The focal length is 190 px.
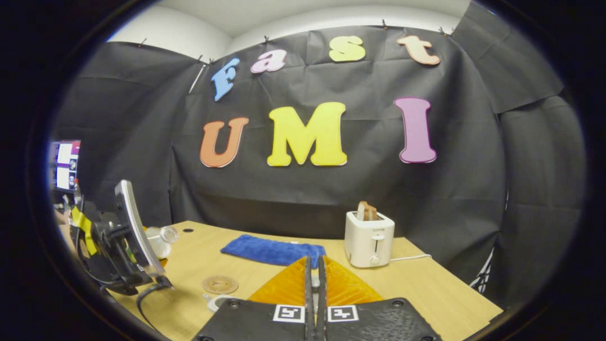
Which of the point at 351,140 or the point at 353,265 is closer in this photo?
the point at 353,265

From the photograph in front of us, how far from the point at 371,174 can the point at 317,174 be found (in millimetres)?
202

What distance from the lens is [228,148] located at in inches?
33.81

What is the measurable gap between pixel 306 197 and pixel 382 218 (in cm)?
30.6

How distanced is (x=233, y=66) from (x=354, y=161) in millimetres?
1020

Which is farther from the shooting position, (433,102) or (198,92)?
(198,92)

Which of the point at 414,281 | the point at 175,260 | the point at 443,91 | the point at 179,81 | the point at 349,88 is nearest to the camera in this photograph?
the point at 414,281

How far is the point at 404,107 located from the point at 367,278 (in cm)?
62.8

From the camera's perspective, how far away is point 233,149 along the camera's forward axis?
847 mm

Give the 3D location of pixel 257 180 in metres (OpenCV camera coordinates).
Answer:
(-0.197, 0.044, 0.785)

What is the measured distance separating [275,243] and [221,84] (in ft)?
3.501

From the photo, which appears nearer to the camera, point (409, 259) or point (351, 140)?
point (409, 259)

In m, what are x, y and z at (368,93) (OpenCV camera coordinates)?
(0.253, -0.352, 0.645)

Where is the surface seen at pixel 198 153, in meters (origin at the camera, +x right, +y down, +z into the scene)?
(-0.586, -0.125, 0.922)

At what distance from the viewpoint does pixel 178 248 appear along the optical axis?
1.671ft

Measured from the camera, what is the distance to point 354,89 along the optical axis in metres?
0.675

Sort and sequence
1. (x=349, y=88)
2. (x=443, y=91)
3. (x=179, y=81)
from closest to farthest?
(x=443, y=91)
(x=349, y=88)
(x=179, y=81)

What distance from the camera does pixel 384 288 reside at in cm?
31.2

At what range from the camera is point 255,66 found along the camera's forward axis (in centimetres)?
89.3

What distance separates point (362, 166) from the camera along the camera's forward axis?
639 millimetres

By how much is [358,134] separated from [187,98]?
1170 millimetres

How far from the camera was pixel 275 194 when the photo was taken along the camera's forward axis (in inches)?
29.46

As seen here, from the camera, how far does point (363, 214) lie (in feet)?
1.735
